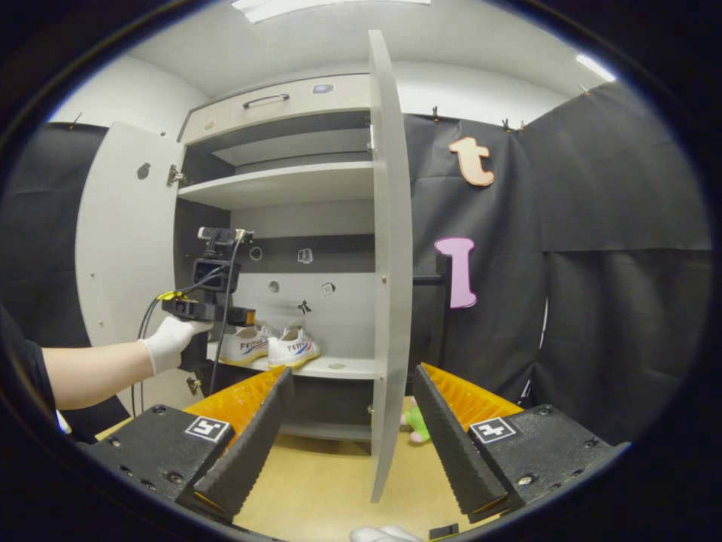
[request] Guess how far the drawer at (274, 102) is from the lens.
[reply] 386 mm.
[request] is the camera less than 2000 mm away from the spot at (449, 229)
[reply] Yes.
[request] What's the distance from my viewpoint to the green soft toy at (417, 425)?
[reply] 560 mm.
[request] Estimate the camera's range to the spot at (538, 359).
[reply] 864 mm.
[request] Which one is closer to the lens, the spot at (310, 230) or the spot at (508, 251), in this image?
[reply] The spot at (310, 230).
